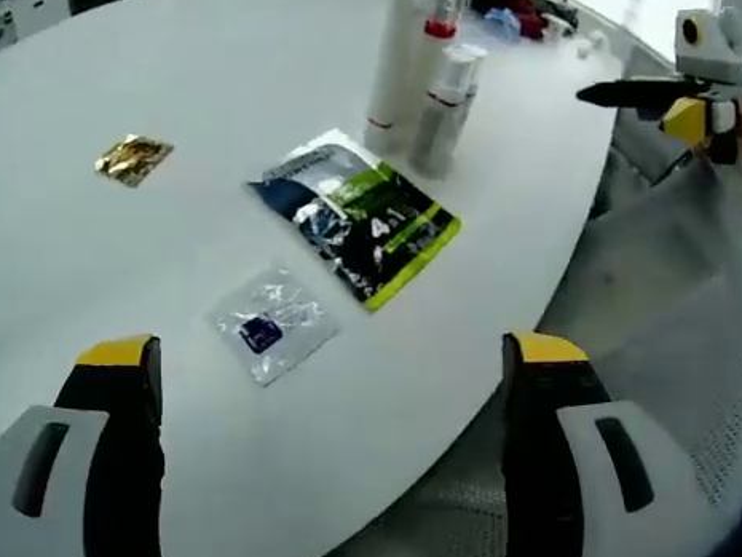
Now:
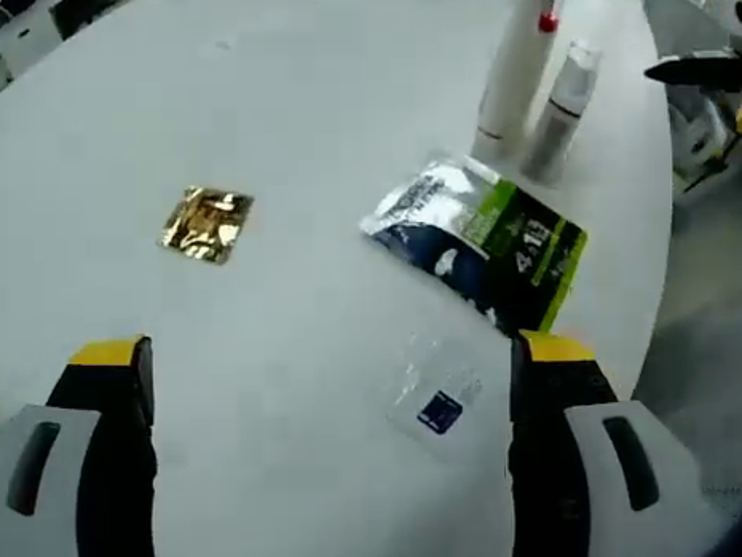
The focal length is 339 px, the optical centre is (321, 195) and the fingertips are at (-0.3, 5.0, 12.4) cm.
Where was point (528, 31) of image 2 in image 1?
[402, 27]
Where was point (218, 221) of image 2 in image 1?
[141, 158]
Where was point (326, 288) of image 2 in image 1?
[203, 216]
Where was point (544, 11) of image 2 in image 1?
[437, 19]
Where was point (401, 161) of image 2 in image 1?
[297, 139]
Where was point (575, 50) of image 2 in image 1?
[457, 50]
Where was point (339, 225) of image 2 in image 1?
[233, 176]
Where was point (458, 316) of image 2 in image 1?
[304, 259]
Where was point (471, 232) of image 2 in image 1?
[335, 195]
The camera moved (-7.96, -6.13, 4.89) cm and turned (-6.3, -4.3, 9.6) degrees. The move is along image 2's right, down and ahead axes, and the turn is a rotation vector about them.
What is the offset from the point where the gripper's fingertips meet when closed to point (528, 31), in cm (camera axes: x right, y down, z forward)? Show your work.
In image 1: (402, 27)
Lens distortion: too large to triangulate
Depth by eye ≈ 16.8 cm
Right of the camera ≈ 13.3 cm
Down from the camera ≈ -10.5 cm
Offset = (right, down, depth) − fingertips = (13.3, -10.5, 16.8) − (-0.3, 5.0, 12.4) = (13.6, -15.5, 4.4) cm
Would closing now pinch that exact spot? no
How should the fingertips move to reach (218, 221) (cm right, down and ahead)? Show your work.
In image 1: (141, 158)
Lens distortion: large, but it mostly cancels out here
Without the rotation = (141, 158) rotated by (6.3, 4.3, -9.6) degrees = (164, 150)
Shift in y = 150 − 221 = -71 px
Pixels from centre = 150 − 195 = -45 px
Depth = (focal length × move down − pixels from centre × move ahead) ÷ shift = (339 × (-6.13) − (-45) × 4.89) ÷ (-71) = (-2078.07 − (-220.05)) ÷ (-71) = -1858.02 ÷ (-71) = 26.2 cm
Right of the camera ≈ -8.2 cm
Down from the camera ≈ 2.1 cm
Offset = (right, down, depth) − fingertips = (-8.2, 2.1, 26.2) − (-0.3, 5.0, 12.4) = (-7.9, -2.9, 13.8) cm
Would closing now pinch that exact spot? no
